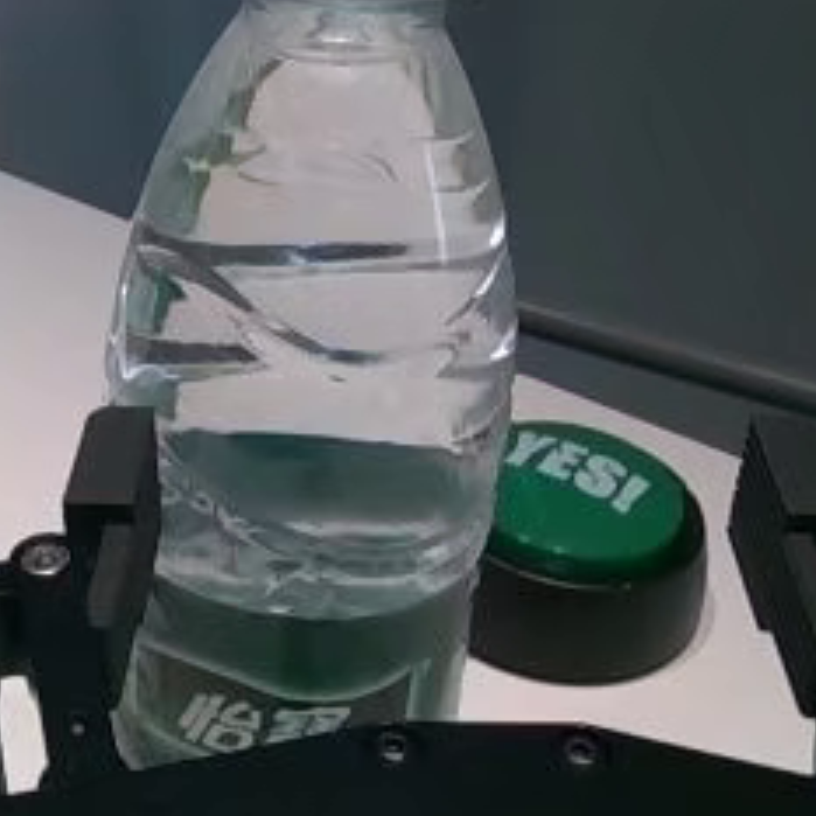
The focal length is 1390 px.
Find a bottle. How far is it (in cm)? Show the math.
Pixel: (316, 292)
Opposite edges: (120, 285), (513, 285)
Size in the image = 513 − 120 = 393 px
True size ≈ 5.4 cm
Distance = focal length × true size / size in the image = 1390 × 5.4 / 393 = 19.1 cm
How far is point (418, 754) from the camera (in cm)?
11.2
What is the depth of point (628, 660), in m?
0.36
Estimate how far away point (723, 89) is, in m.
0.92
